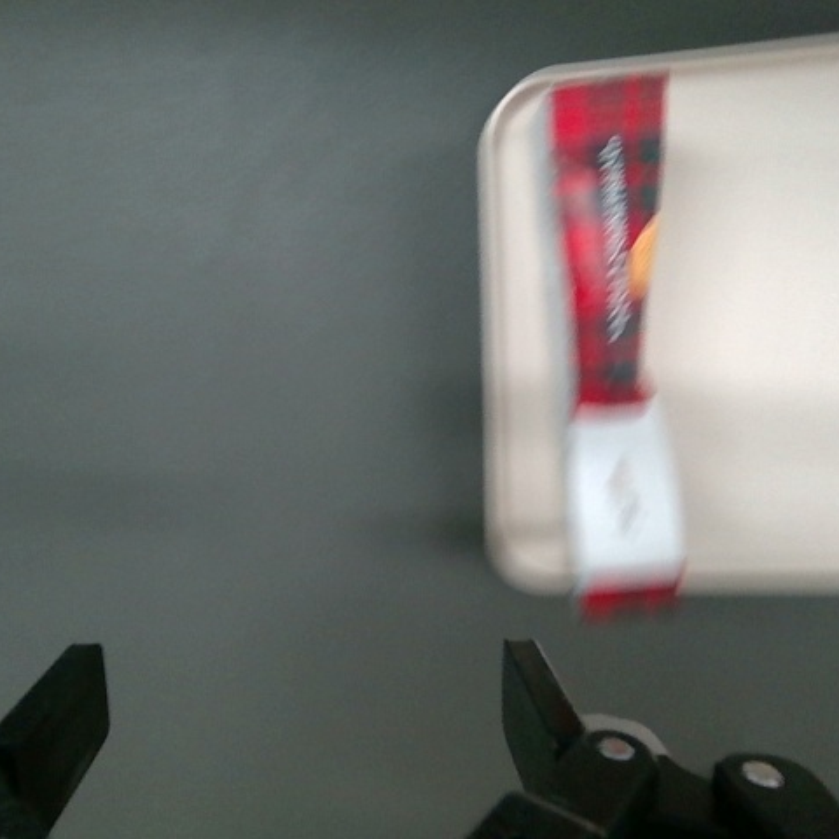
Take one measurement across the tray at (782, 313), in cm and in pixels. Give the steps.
True size ≈ 27.6 cm
Edges: (691, 53), (691, 589)
Size in pixels = 589 - 53 = 536 px
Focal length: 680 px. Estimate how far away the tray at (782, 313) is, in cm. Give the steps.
Depth = focal length × true size / size in pixels = 680 × 27.6 / 536 = 35.0 cm
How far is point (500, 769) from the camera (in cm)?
42.3
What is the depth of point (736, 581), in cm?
37.4
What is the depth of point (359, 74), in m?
0.340
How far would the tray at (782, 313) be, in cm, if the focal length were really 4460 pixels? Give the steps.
Depth = focal length × true size / size in pixels = 4460 × 27.6 / 536 = 229.7 cm
